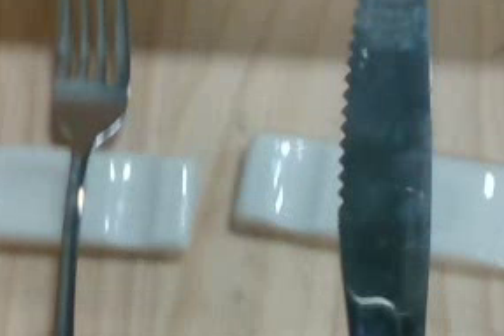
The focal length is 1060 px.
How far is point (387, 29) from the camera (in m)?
0.174
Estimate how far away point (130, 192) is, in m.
0.382
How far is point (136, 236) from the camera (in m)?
0.380
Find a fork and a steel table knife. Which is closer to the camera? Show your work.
Fork: pixel (69, 247), depth ≈ 38.1 cm
Steel table knife: pixel (387, 266), depth ≈ 17.6 cm
Comparison: 17.6 < 38.1
Answer: steel table knife
